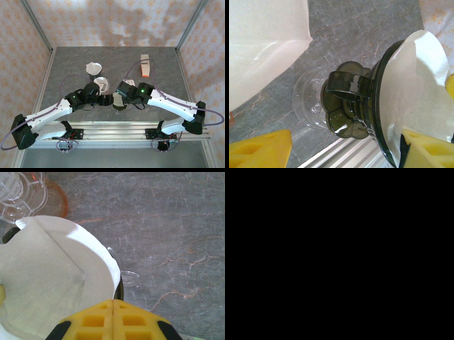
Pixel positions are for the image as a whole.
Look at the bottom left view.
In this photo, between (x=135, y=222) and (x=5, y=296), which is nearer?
(x=5, y=296)

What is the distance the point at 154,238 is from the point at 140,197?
8.5 centimetres

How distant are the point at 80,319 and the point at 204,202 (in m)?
0.312

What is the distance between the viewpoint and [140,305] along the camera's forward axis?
0.902 feet

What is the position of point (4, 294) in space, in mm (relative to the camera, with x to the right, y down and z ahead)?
(-81, 30, 101)

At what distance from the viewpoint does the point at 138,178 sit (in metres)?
0.272

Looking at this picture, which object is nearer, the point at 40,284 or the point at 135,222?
the point at 40,284

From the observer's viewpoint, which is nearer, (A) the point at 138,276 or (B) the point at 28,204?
(B) the point at 28,204

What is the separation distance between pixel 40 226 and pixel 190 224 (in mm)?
271

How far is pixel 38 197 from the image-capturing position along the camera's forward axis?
186 mm

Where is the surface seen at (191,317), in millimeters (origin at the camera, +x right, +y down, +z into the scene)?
(156, 125, 272)

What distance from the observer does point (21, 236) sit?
0.091m

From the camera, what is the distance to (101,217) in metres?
0.275

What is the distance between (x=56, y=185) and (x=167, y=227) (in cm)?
24.1

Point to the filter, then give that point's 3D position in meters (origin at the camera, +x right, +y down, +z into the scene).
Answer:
[53, 277], at (-0.056, 0.021, 0.127)

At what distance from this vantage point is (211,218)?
268 millimetres

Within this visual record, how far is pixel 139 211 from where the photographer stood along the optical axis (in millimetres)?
273

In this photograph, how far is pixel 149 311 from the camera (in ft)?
0.900
